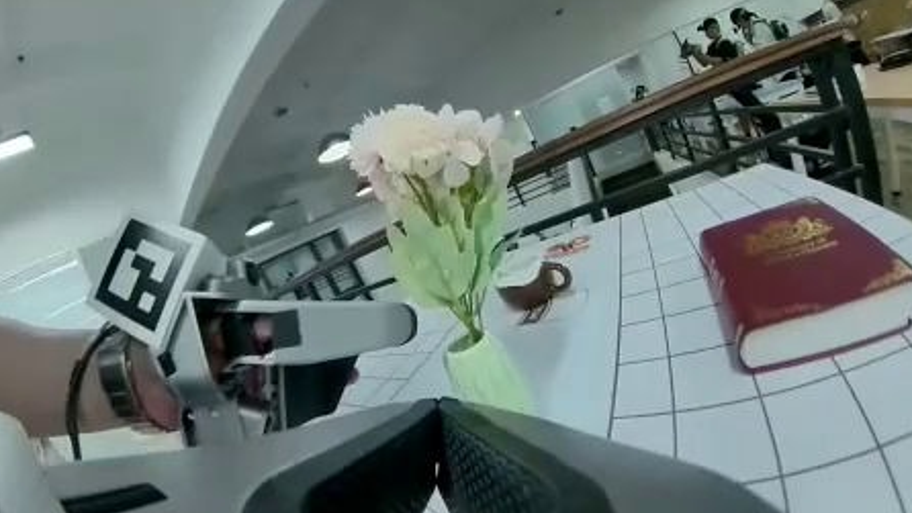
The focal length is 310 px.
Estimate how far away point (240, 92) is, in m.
1.55
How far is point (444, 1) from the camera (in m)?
3.03
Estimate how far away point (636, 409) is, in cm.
21.2
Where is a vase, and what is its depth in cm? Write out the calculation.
Pixel: (485, 372)
Edge pixels: (448, 374), (520, 374)
Size in the image = 520 - 448 = 72 px
Real size ≈ 4.9 cm
Depth = focal length * real size / size in the image = 310 * 4.9 / 72 = 21.1 cm
